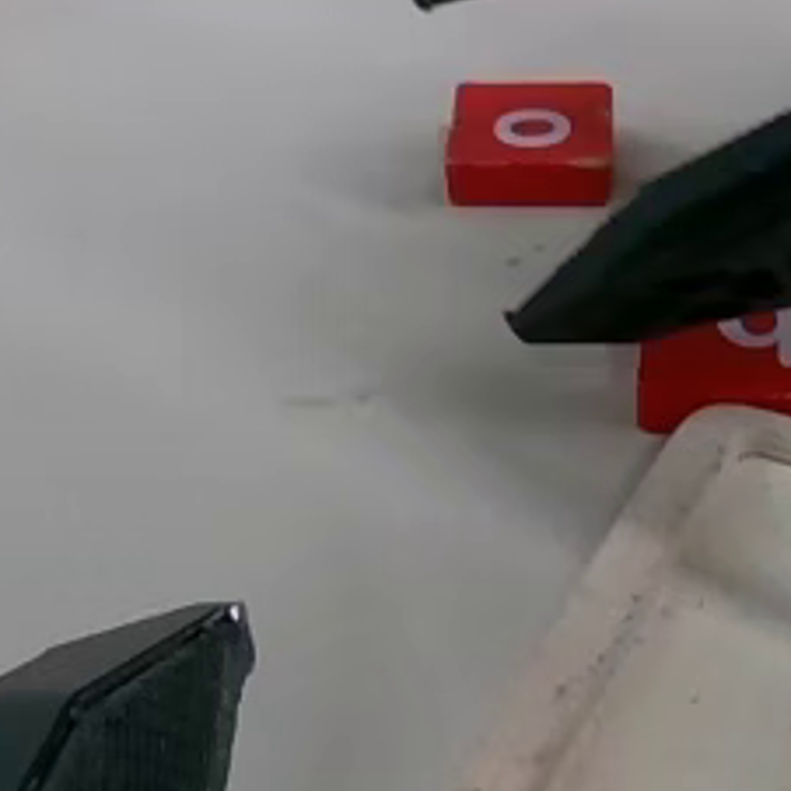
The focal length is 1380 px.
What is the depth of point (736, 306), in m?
0.189
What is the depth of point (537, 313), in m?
0.189
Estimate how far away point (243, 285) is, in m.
0.234
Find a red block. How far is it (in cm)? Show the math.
Position in the image: (530, 145)
Edges: (449, 145), (610, 145)
Size in pixels = 610 − 449 = 161 px
True size ≈ 2.9 cm
Distance from the camera = focal length × true size ÷ size in pixels = 1380 × 2.9 ÷ 161 = 24.9 cm
